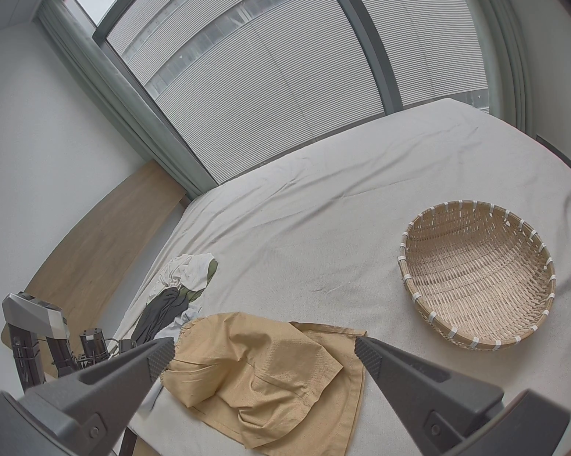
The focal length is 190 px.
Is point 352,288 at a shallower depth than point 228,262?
Yes.
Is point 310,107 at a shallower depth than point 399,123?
No.
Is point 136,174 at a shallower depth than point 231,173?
Yes.
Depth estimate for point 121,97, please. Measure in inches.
33.8 inches.
